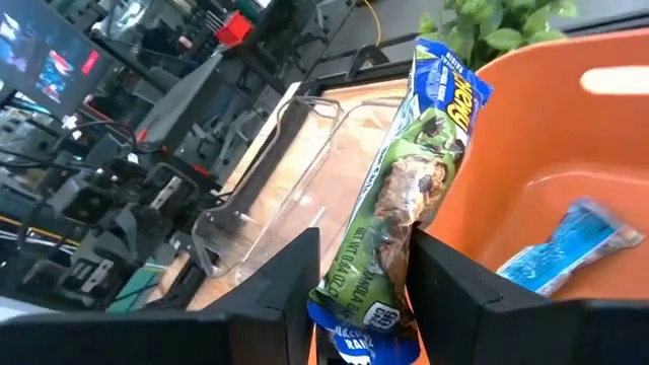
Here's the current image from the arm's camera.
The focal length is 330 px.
the blue-green granola bar at pixel (406, 193) lateral position vs fingertips	0.01m to the right
